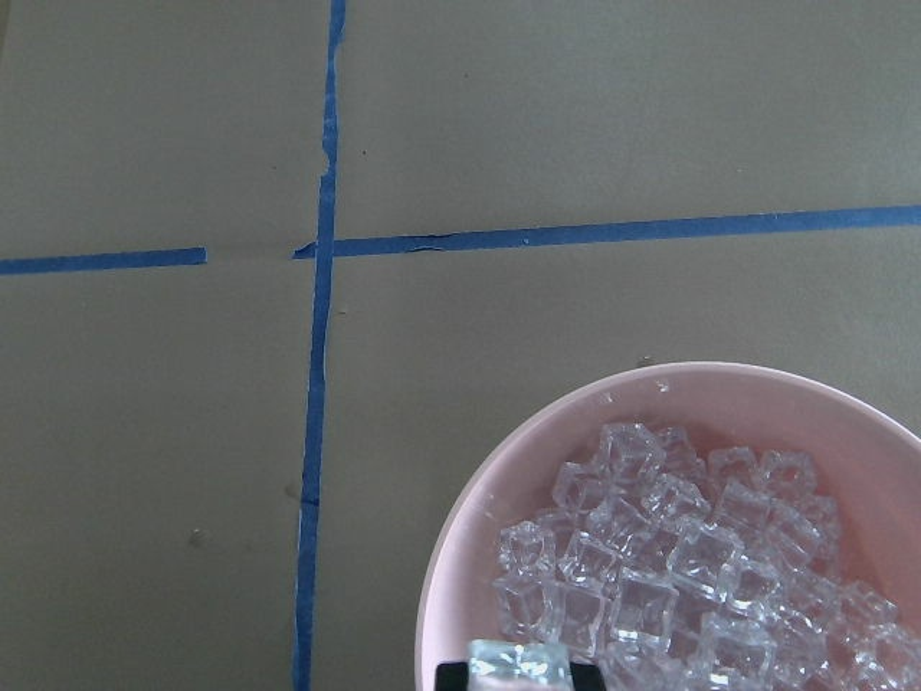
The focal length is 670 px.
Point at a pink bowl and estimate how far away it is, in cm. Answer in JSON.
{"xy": [727, 403], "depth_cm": 26.3}
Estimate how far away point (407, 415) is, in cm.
35.3
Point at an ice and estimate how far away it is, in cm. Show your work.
Pixel: (525, 543)
Edge pixels: (500, 547), (554, 547)
Size in the image = 554 - 500 = 54 px
Physical size ≈ 2.4 cm
Distance = focal length · physical size / size in the image = 670 · 2.4 / 54 = 29.8 cm
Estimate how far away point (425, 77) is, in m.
0.394
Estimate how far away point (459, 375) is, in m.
0.353
